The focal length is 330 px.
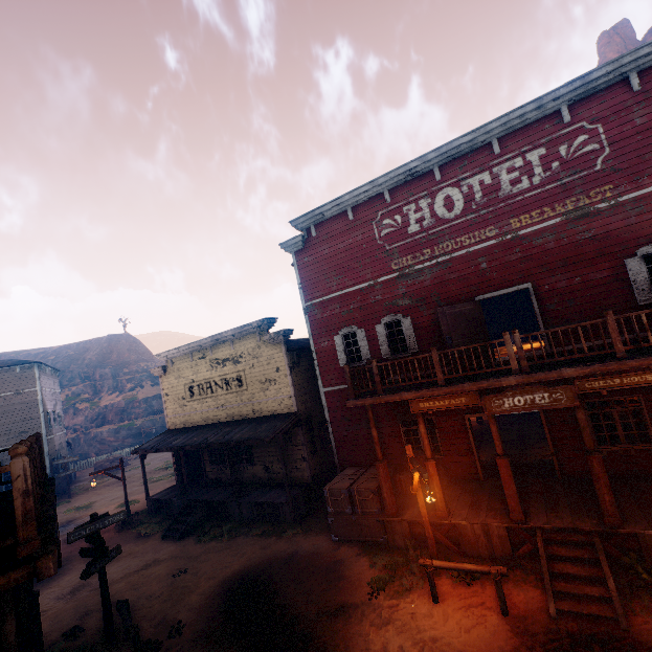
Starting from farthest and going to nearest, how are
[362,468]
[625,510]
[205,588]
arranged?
[362,468], [205,588], [625,510]

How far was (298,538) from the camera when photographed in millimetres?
12539

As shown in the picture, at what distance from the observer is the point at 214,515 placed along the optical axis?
52.4ft

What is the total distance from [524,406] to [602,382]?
5.51 ft

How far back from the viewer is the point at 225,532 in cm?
1373

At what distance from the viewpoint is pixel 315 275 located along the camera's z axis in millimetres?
15288

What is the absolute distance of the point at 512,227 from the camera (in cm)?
1136

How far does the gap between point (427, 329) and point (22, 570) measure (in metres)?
12.0

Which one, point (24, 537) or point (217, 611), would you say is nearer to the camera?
point (24, 537)

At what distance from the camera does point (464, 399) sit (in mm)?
9160

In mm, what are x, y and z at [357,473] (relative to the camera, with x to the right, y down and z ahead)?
(1205, 5614, 12744)

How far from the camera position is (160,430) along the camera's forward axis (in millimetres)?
45471

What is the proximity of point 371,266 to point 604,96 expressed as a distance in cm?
870

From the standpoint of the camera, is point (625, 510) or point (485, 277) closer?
point (625, 510)

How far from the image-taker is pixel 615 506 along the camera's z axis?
26.0ft

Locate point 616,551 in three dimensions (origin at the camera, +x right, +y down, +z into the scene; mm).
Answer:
(6830, 5273, 7883)

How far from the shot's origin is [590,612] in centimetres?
676

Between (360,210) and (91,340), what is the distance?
7472 centimetres

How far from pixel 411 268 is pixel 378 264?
4.63 ft

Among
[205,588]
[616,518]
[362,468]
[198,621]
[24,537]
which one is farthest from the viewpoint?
[362,468]

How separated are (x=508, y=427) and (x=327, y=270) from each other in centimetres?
1223

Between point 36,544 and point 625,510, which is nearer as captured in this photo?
point 36,544

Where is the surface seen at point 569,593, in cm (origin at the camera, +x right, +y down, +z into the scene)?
(523, 574, 719)
